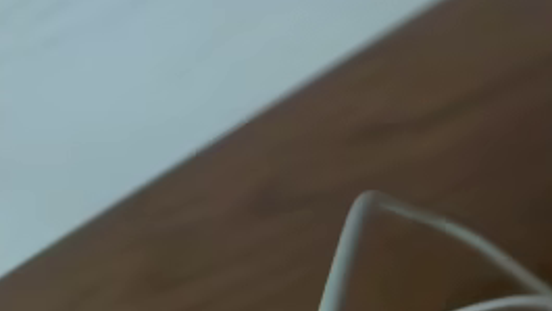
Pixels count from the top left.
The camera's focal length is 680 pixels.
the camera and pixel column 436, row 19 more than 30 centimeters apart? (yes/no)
Yes.
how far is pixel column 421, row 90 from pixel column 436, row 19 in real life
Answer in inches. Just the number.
2.3
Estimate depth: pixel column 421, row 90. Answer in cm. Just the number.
40.3
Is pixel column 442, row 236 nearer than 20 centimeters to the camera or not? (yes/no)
No.
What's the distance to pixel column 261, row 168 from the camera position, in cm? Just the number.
44.0
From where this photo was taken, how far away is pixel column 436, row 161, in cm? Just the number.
36.5
